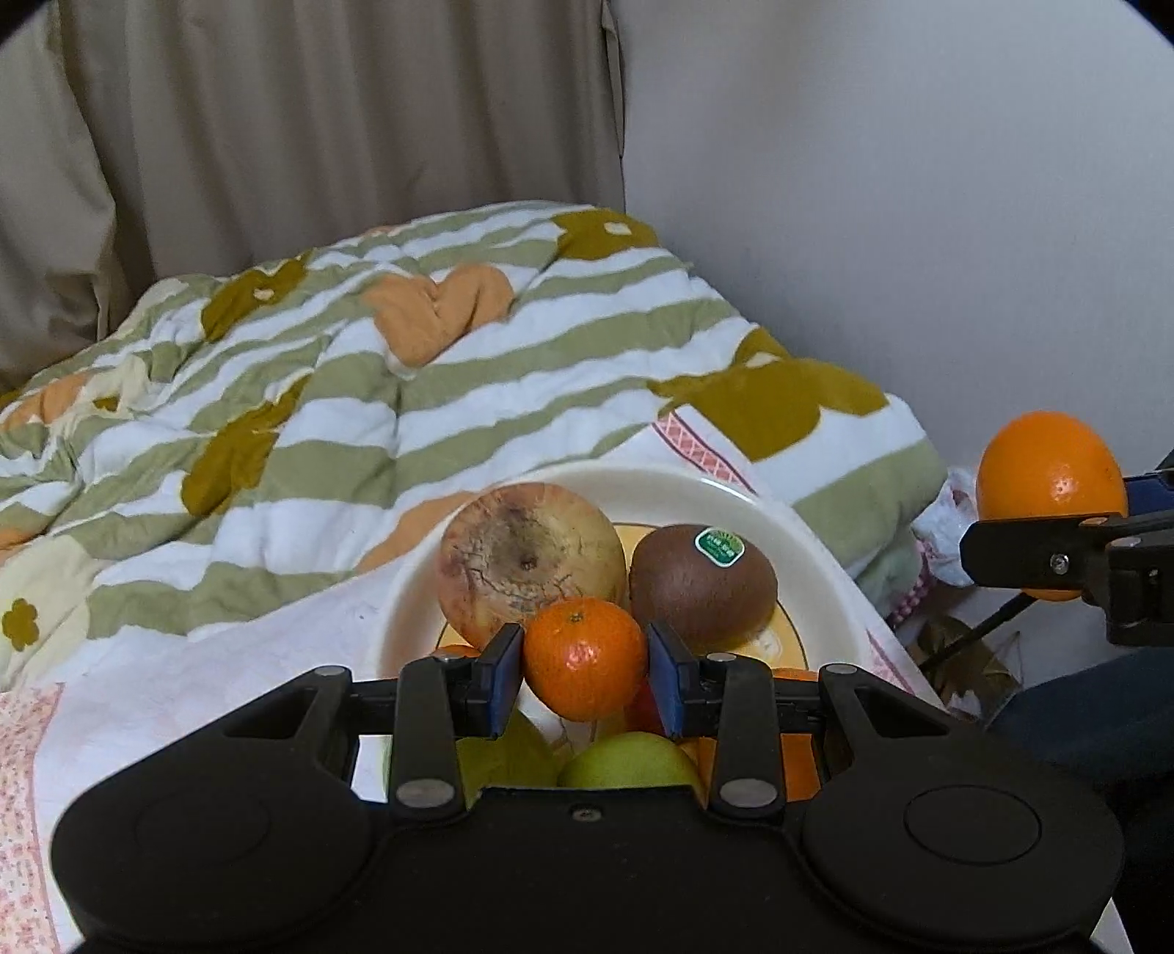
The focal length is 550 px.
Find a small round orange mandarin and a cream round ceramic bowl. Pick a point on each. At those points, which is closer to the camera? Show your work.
Small round orange mandarin: pixel (585, 659), depth ≈ 13.5 cm
Cream round ceramic bowl: pixel (800, 536), depth ≈ 23.5 cm
Depths: 13.5 < 23.5
Closer to the camera: small round orange mandarin
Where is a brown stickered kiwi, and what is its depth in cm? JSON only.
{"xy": [703, 588], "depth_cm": 21.1}
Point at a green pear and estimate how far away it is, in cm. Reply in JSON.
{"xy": [629, 762], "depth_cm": 15.8}
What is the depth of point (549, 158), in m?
1.14
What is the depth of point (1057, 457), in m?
0.11
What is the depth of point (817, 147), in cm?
62.0
